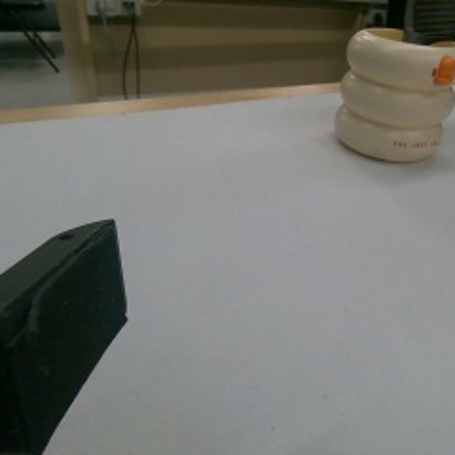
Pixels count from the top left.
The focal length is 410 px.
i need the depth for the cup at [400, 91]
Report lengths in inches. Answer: 13.3 inches
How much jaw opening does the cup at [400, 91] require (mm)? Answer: 96 millimeters
